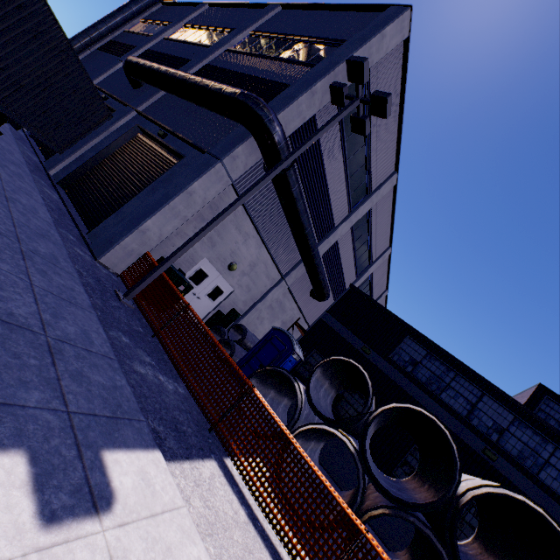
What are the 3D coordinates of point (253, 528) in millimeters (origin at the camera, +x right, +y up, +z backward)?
(-424, -3938, -4445)

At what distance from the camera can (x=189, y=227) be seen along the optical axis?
1027 centimetres

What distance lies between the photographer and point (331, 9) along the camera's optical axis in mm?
13477

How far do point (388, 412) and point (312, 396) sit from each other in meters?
2.59

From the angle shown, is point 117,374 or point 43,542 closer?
point 43,542

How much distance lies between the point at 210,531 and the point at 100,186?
42.4 feet

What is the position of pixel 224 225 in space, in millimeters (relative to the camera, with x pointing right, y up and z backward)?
(-2240, 2205, -11289)

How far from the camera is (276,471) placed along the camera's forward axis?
5.14 meters

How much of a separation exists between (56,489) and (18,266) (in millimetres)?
3709

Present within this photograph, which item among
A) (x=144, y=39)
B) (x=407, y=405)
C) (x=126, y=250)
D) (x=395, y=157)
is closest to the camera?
(x=407, y=405)

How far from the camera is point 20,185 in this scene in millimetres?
7789

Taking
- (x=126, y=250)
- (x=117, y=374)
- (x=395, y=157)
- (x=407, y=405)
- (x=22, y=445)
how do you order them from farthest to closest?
(x=395, y=157)
(x=126, y=250)
(x=407, y=405)
(x=117, y=374)
(x=22, y=445)

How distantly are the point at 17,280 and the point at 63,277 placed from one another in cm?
137

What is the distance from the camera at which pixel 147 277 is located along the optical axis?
7957 mm

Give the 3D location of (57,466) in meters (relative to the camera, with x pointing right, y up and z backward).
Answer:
(-1.94, -1.63, -2.44)

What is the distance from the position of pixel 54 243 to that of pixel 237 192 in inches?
234

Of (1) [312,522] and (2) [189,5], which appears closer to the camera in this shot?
(1) [312,522]

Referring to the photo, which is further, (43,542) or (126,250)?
(126,250)

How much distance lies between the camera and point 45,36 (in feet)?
21.0

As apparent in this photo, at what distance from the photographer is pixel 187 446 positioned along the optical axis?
15.5ft

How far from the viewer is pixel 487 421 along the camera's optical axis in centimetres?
1173

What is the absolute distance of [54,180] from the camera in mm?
12656

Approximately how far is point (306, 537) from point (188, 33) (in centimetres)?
2566
